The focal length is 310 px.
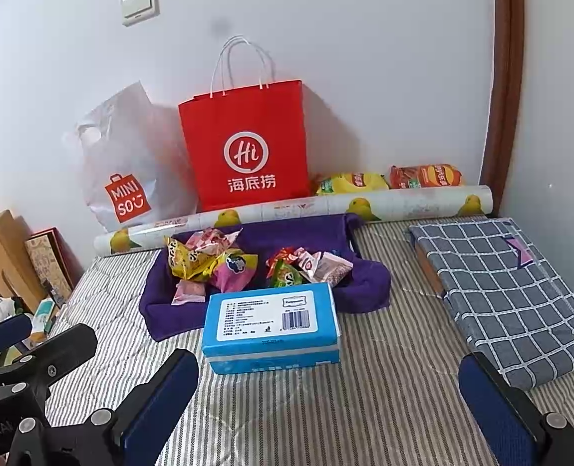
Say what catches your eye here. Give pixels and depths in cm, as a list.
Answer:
- red paper bag (246, 149): 56.4 cm
- folded grey checked cloth (508, 294): 35.3 cm
- printed roll (303, 212): 57.1 cm
- purple cloth (368, 284): 39.5 cm
- blue tissue box (273, 324): 33.3 cm
- white MINISO bag (124, 164): 53.7 cm

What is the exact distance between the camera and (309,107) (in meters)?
0.628

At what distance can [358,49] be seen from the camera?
0.551 metres

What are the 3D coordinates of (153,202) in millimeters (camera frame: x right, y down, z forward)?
(-274, -66, 589)

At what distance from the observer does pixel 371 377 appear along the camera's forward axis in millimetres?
315

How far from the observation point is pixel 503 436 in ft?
0.187

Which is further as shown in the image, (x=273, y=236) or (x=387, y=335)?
(x=273, y=236)

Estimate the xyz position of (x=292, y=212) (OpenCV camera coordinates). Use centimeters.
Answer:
(0.9, -3.7, 57.2)

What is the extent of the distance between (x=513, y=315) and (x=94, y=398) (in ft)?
1.941

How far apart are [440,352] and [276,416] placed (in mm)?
214

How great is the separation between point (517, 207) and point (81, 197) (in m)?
1.152

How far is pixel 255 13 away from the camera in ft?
1.667

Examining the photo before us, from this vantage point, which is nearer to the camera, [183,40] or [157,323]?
[157,323]

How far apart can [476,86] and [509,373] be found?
2.090 ft

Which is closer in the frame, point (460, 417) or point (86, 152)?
point (460, 417)

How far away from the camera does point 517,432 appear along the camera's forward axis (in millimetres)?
51

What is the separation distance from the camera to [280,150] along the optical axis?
566 mm

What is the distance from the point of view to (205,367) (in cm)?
35.8
